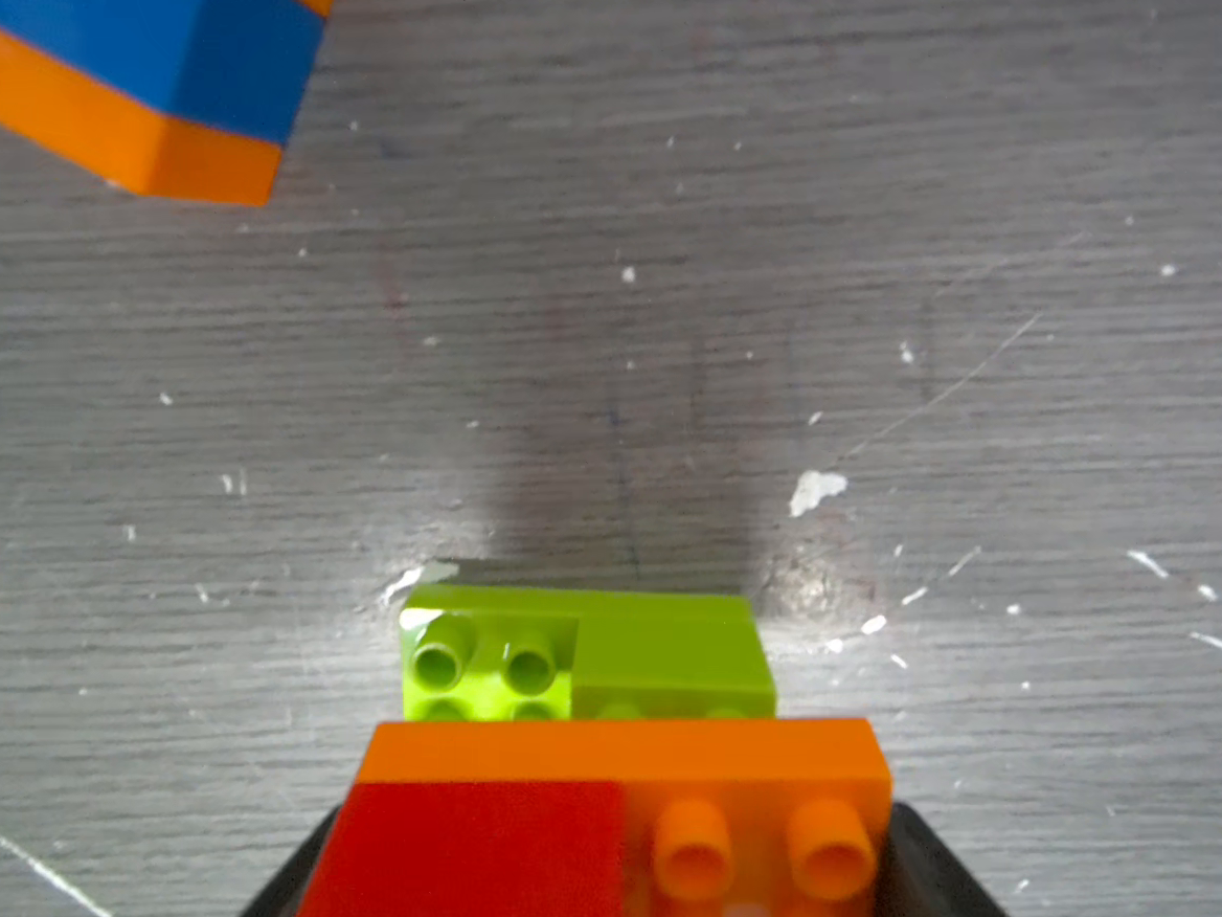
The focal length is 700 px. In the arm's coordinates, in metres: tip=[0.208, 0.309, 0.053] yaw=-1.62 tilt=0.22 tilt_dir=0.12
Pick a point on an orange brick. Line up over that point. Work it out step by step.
Orange brick: pixel (62, 106)
Where the gripper would land: (657, 666)
Offset right in the picture ≈ -0.068 m
Offset up in the picture ≈ 0.086 m
Picture right, in the arm's axes = (cos(yaw), sin(yaw)) = (cos(-1.62), sin(-1.62)) = (-0.049, -0.999)
Picture up, in the arm's axes = (-sin(yaw), cos(yaw)) = (0.999, -0.049)
Move = offset right × picture right + offset up × picture up = -0.068 × (-0.049, -0.999) + 0.086 × (0.999, -0.049) = (0.089, 0.064) m
Target = tip + move = (0.208, 0.309) + (0.089, 0.064) = (0.297, 0.373) m
Distance to move = √(0.089² + 0.064²) = 0.110 m
Lined up to begin with (within 0.02 m)? 0.110 ≥ 0.02, so no
